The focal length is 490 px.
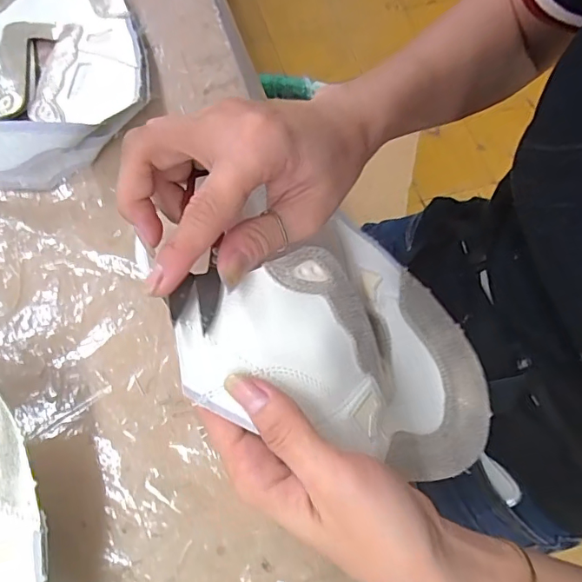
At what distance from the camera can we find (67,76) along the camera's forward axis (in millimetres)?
369

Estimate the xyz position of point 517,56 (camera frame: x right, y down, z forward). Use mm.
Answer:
(148, -156, 369)

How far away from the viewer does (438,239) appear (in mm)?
414

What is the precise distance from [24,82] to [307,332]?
303 millimetres

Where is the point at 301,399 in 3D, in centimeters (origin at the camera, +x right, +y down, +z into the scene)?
(0.4, 4.9, 22.2)

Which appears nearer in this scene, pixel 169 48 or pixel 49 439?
pixel 49 439

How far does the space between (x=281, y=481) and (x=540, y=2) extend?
0.30 m

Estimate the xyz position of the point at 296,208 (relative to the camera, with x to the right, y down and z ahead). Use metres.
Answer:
(0.001, -0.038, 0.233)

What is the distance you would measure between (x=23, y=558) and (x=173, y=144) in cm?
20.3

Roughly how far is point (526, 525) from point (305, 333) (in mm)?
273

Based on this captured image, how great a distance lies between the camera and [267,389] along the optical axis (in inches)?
7.97

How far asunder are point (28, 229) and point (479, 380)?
1.018ft

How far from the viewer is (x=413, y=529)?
0.19 metres

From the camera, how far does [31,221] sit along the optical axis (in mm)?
329

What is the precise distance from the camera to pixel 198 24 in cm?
41.3

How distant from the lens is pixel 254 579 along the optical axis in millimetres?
269

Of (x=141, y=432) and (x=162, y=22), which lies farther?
(x=162, y=22)

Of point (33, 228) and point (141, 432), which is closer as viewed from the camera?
point (141, 432)

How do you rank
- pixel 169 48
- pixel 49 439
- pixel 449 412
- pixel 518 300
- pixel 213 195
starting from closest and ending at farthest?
pixel 213 195, pixel 49 439, pixel 449 412, pixel 518 300, pixel 169 48

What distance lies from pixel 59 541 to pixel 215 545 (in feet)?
0.30

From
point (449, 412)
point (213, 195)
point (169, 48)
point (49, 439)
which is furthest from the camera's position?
point (169, 48)

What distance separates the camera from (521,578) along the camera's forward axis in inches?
8.87

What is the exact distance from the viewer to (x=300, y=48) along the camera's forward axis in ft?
4.91
